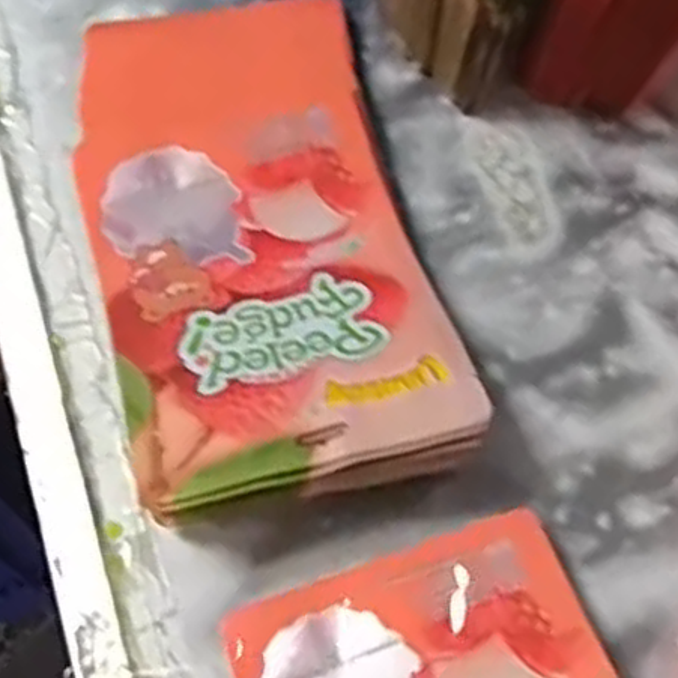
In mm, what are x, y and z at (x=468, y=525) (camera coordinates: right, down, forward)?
(61, 89, 485)

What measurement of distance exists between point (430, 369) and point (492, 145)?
0.180 meters

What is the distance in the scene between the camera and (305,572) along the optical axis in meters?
0.482

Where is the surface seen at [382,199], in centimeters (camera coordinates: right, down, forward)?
(2.2, -7.4, 53.0)

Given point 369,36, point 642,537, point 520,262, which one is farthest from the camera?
point 369,36

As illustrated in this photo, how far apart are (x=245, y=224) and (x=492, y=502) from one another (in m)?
0.189

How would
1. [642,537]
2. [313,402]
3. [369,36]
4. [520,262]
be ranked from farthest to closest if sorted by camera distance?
[369,36], [520,262], [642,537], [313,402]

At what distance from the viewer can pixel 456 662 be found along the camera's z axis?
1.481ft

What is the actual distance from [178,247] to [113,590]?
0.174 meters

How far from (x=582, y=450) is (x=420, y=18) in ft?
0.830

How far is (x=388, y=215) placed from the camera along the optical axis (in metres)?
0.524

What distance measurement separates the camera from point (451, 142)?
58.6 centimetres

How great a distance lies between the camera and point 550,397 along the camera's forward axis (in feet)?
1.722

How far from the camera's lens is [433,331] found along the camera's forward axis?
479 millimetres

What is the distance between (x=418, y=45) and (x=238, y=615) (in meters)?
0.334

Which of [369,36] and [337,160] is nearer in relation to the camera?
[337,160]

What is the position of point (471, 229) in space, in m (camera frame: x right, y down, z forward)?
(0.072, -0.061, 0.561)

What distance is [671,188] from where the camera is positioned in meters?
0.582

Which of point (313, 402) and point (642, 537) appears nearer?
point (313, 402)

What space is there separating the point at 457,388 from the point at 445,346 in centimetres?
2.6

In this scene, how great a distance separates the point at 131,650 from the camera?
46.1 centimetres

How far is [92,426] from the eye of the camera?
1.657ft

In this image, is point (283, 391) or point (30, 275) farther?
point (30, 275)
